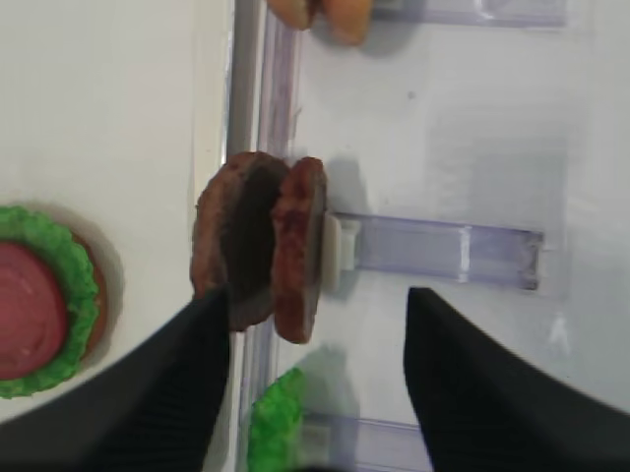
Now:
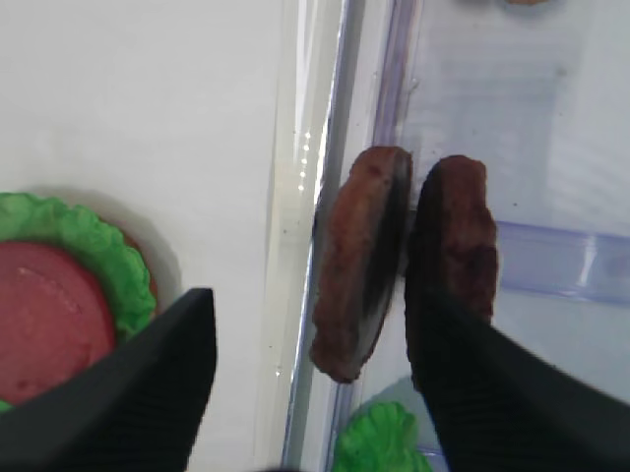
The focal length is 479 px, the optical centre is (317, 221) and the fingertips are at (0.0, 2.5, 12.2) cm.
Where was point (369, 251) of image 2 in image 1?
[223, 222]
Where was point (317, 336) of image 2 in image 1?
[194, 290]
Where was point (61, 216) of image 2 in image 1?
[24, 220]
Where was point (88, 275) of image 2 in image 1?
[44, 267]
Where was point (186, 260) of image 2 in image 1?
[126, 256]
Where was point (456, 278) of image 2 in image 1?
[278, 235]
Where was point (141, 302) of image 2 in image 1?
[85, 288]
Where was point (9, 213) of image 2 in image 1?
out of view
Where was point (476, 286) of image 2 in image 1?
[290, 239]
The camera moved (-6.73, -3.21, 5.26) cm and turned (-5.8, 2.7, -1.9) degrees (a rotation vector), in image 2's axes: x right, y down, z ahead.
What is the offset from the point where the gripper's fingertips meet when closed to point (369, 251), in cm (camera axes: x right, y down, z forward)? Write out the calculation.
Match in image 1: (223, 222)
Lens distortion: small
With the camera's turn undone = (223, 222) rotated by (5.8, -2.7, 1.9) degrees = (200, 170)
Shift in x = 200 - 369 = -169 px
Pixels from centre = 200 - 317 = -117 px
Depth = (focal length * move right - pixels from centre * move ahead) / shift = (479 * (-6.73) - (-117) * 5.26) / (-169) = (-3223.67 - (-615.42)) / (-169) = -2608.25 / (-169) = 15.4 cm
Right of the camera = (x - centre x) * depth / focal length = (369 - 317) * 15.4 / 479 = 1.7 cm
Down from the camera = (y - centre y) * depth / focal length = (251 - 221) * 15.4 / 479 = 1.0 cm
From the fingertips = (right, down, depth) - fingertips = (1.7, 1.0, 15.4) - (0.0, 2.5, 12.2) = (1.7, -1.5, 3.2) cm
Between the fingers? no
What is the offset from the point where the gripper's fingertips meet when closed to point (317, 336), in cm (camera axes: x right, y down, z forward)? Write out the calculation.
Match in image 1: (194, 290)
Lens distortion: small
With the camera's turn undone = (194, 290) rotated by (5.8, -2.7, 1.9) degrees = (169, 237)
Shift in x = 169 - 317 = -148 px
Pixels from centre = 169 - 317 = -148 px
Depth = (focal length * move right - pixels from centre * move ahead) / shift = (479 * (-6.73) - (-148) * 5.26) / (-148) = (-3223.67 - (-778.48)) / (-148) = -2445.19 / (-148) = 16.5 cm
Right of the camera = (x - centre x) * depth / focal length = (317 - 317) * 16.5 / 479 = 0.0 cm
Down from the camera = (y - centre y) * depth / focal length = (336 - 221) * 16.5 / 479 = 4.0 cm
From the fingertips = (right, down, depth) - fingertips = (0.0, 4.0, 16.5) - (0.0, 2.5, 12.2) = (0.0, 1.5, 4.3) cm
Between the fingers? no
